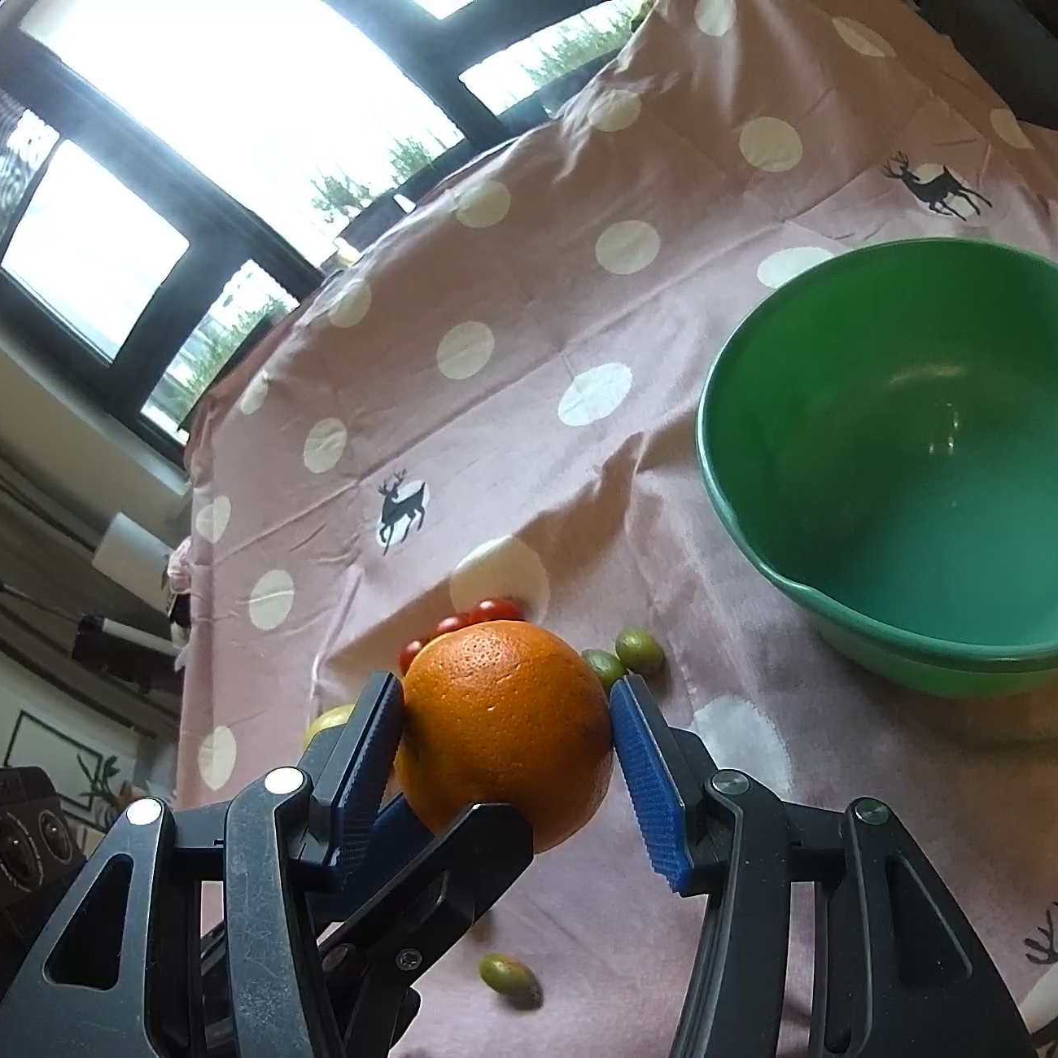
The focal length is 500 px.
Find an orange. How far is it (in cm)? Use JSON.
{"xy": [504, 714], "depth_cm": 10.6}
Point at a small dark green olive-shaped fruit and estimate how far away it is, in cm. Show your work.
Location: (640, 652)
Endpoints: (620, 632), (659, 671)
Span in pixels = √((659 - 620)² + (671 - 632)²) = 55 px
Real span ≈ 2.4 cm
Depth = focal length · real span / span in pixels = 500 · 2.4 / 55 = 21.8 cm
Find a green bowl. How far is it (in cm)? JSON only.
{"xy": [929, 431], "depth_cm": 16.3}
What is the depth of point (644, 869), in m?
0.16
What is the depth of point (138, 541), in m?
0.96
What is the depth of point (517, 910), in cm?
18.2
